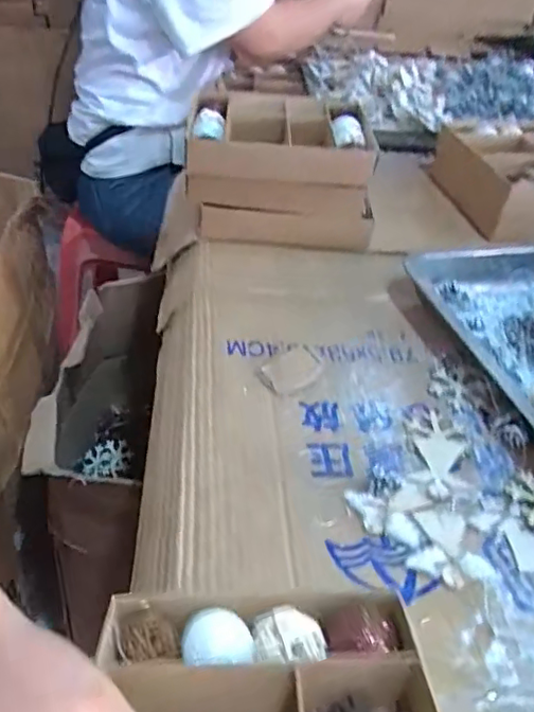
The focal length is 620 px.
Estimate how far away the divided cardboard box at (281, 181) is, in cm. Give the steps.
Edges: (186, 163), (376, 163)
Real span ≈ 23.5 cm
Span in pixels = 376 - 186 = 190 px
Depth = focal length × real span / span in pixels = 620 × 23.5 / 190 = 76.7 cm
